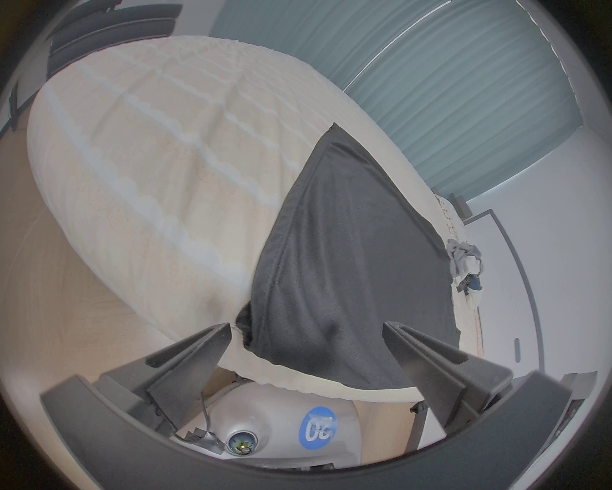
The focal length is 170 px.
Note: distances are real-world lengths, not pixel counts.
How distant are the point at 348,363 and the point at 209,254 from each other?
0.523ft

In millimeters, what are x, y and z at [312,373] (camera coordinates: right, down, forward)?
(7, 120, 130)

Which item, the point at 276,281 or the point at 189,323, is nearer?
the point at 189,323

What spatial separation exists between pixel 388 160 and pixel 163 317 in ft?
2.33

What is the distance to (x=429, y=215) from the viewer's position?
0.61m

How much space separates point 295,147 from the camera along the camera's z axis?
0.21 m

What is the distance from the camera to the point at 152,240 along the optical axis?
0.278ft

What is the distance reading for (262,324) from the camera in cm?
11.4

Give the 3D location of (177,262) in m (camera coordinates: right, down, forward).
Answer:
(-0.084, 0.011, 0.092)

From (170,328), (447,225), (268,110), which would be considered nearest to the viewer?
(170,328)

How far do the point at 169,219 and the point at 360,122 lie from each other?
0.75m

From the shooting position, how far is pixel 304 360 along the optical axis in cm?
12.6

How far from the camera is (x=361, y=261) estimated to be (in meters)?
0.20

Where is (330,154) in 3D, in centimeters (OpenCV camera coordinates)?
(4.2, -15.5, 25.9)

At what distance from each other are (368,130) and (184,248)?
2.572 ft

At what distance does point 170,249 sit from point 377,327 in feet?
0.71

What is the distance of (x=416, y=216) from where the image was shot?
40.7 centimetres

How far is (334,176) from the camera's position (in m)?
0.24

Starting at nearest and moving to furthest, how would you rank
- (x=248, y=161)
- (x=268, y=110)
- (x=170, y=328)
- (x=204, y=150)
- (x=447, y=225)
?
(x=170, y=328) → (x=204, y=150) → (x=248, y=161) → (x=268, y=110) → (x=447, y=225)

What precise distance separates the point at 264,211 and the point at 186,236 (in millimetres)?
68

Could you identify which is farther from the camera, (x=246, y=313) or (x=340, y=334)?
(x=340, y=334)

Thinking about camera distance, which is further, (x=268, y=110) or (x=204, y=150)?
(x=268, y=110)

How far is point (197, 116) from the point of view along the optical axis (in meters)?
0.13
